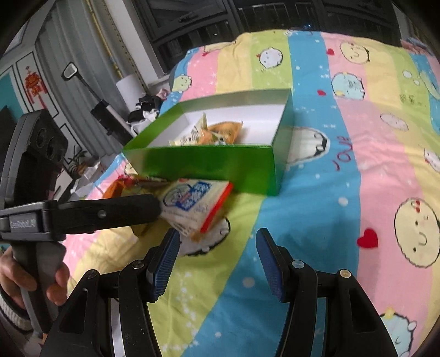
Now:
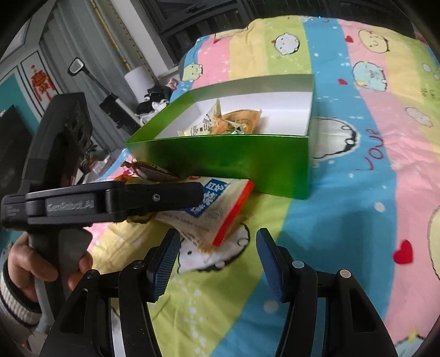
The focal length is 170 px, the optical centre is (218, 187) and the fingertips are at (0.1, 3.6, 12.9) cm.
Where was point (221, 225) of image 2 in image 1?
[206, 218]
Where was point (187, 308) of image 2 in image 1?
[179, 288]
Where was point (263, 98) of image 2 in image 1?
[245, 111]
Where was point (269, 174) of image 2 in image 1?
[246, 177]
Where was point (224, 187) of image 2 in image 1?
[208, 187]
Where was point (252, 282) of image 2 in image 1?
[233, 263]
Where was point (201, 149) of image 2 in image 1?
[189, 157]
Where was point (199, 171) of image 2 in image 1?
[188, 174]
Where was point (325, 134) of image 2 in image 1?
[298, 142]
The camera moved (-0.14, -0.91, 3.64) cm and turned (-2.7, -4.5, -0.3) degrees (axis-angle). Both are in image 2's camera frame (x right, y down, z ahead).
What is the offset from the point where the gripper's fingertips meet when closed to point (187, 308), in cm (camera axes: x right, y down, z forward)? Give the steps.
In image 1: (179, 288)
Lens distortion: too large to triangulate
Depth by eye ≈ 11.8 cm
Right of the camera ≈ -2.6 cm
Down from the camera ≈ 10.4 cm
From the fingertips = (right, down, depth) − fingertips = (-2.6, 10.4, 11.8) − (0.1, 3.6, 12.9) = (-2.7, 6.8, -1.1) cm
Between the fingers? no
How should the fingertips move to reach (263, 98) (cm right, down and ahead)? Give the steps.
In image 1: (245, 111)
Lens distortion: too large to triangulate
Depth by eye ≈ 27.4 cm
Right of the camera ≈ 8.3 cm
Down from the camera ≈ -16.4 cm
From the fingertips = (right, down, depth) − fingertips = (8.3, -16.4, 27.4) − (0.1, 3.6, 12.9) = (8.2, -20.0, 14.5) cm
Between the fingers? no
